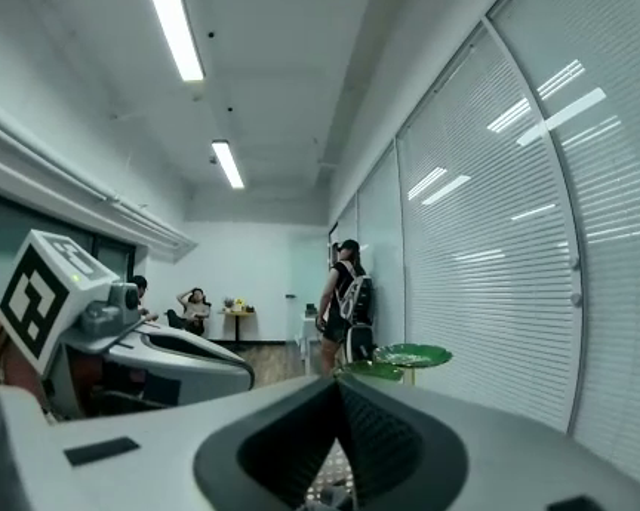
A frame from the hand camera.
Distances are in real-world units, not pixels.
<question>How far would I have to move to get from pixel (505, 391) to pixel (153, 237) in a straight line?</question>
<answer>about 4349 millimeters</answer>
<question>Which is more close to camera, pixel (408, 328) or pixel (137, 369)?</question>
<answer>pixel (137, 369)</answer>
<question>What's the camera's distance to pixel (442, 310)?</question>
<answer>about 1084 millimeters</answer>
